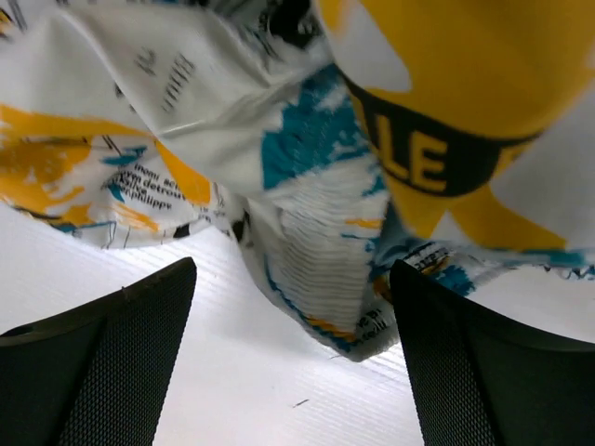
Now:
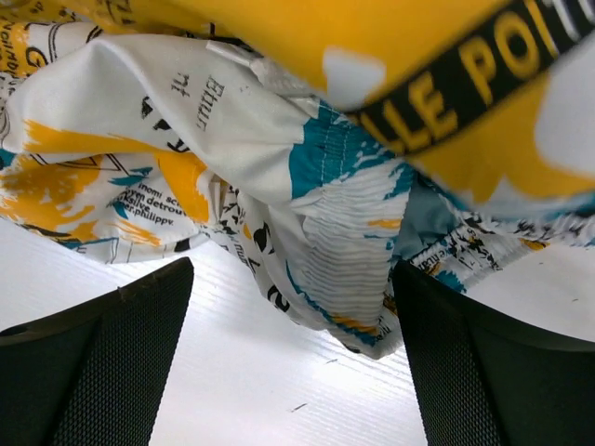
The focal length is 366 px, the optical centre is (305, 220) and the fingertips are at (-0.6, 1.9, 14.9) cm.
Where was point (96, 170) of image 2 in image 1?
[86, 148]
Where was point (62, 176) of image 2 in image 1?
[50, 154]
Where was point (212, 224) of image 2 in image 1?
[214, 205]
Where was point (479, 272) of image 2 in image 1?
[490, 270]
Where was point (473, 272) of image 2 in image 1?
[485, 269]
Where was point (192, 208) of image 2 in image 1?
[192, 189]
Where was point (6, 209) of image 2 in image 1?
out of view
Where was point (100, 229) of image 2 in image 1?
[96, 212]
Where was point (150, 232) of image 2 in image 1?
[148, 217]
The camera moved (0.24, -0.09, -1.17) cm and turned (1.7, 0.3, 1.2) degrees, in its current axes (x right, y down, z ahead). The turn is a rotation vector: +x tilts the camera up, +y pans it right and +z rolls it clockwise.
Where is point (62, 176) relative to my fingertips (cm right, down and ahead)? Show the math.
Match in image 1: (50, 154)
Lens distortion: small
Corrected for the turn = (50, 154) rotated by (-1.7, -0.3, -1.2) degrees = (47, 170)
Shift in x = 47 - 62 = -15 px
Pixels from centre = 47 - 305 = -258 px
Depth = (focal length × move right - pixels from centre × move ahead) / shift = (366 × 0.24 - (-258) × (-1.17)) / (-15) = (87.84 - 301.86) / (-15) = -214.02 / (-15) = 14.3 cm
Right of the camera = (x - centre x) × depth / focal length = (62 - 305) × 14.3 / 366 = -9.5 cm
Down from the camera = (y - centre y) × depth / focal length = (176 - 220) × 14.3 / 366 = -1.7 cm
Offset = (right, down, depth) - fingertips = (-9.5, -1.7, 14.3) - (-0.6, 1.9, 14.9) = (-8.9, -3.6, -0.6) cm
Would closing now pinch that exact spot? no
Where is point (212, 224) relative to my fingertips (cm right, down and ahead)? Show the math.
Match in image 1: (214, 205)
Lens distortion: small
Corrected for the turn = (214, 205) rotated by (-1.7, -0.3, -1.2) degrees = (212, 218)
Shift in y = 218 - 224 = -6 px, too small to triangulate
Depth by eye ≈ 16.5 cm
Right of the camera = (x - centre x) × depth / focal length = (212 - 305) × 16.5 / 366 = -4.2 cm
Down from the camera = (y - centre y) × depth / focal length = (224 - 220) × 16.5 / 366 = 0.2 cm
Offset = (right, down, depth) - fingertips = (-4.2, 0.2, 16.5) - (-0.6, 1.9, 14.9) = (-3.6, -1.7, 1.6) cm
Would closing now pinch that exact spot? no
